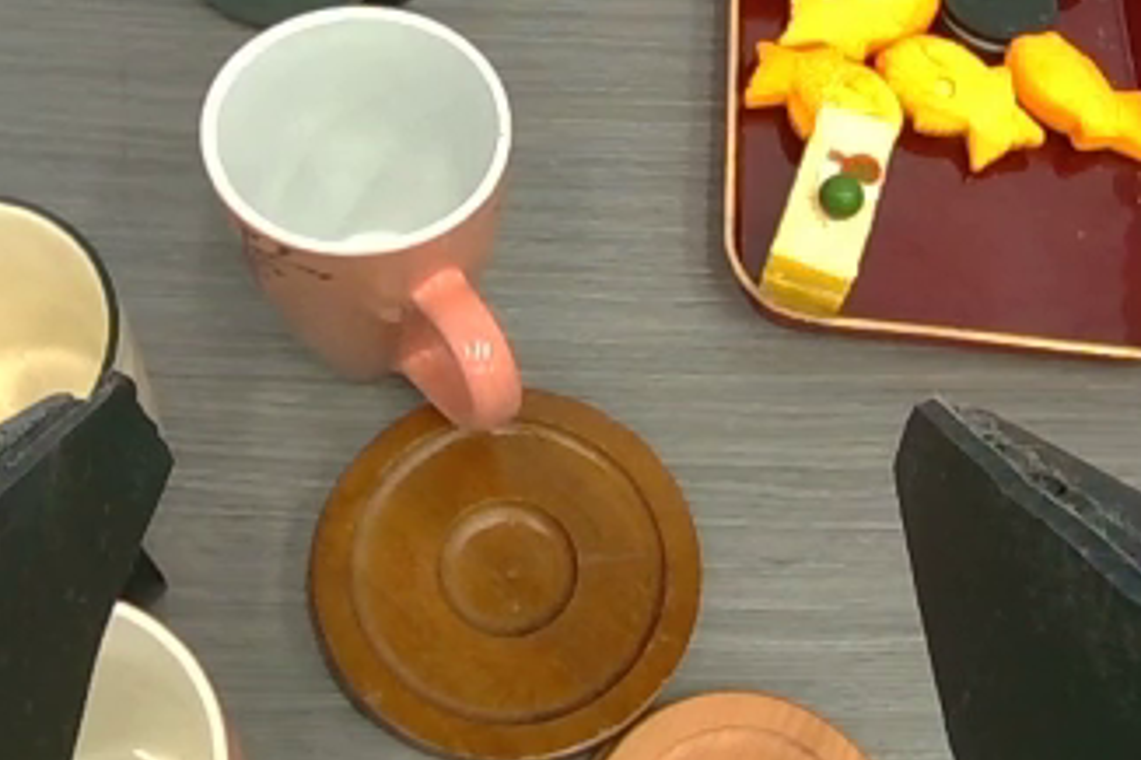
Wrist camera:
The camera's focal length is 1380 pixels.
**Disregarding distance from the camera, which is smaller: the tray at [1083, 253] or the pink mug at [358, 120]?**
the pink mug

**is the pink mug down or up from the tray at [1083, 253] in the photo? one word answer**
up

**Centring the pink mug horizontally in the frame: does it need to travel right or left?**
right

